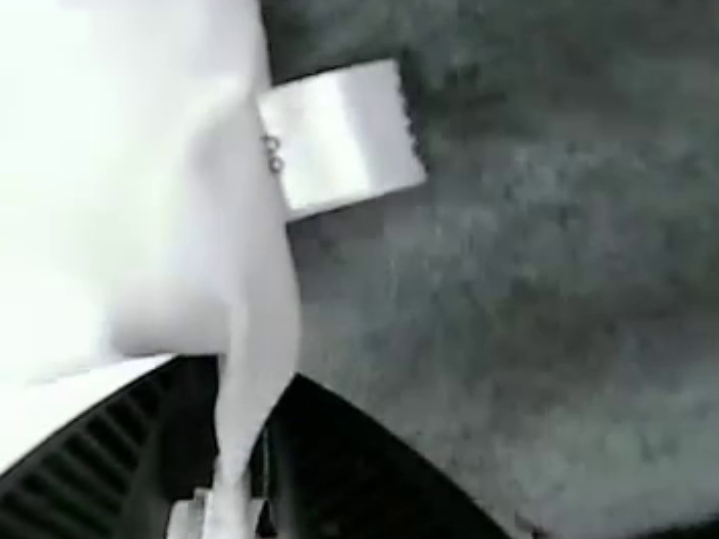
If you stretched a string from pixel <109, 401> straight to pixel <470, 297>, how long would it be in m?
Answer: 0.072
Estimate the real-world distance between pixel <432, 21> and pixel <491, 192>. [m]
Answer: 0.036
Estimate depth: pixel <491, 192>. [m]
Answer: 0.145
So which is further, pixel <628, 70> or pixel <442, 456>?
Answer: pixel <442, 456>
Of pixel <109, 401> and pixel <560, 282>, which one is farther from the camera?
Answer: pixel <560, 282>
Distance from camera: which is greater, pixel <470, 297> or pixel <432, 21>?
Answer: pixel <470, 297>
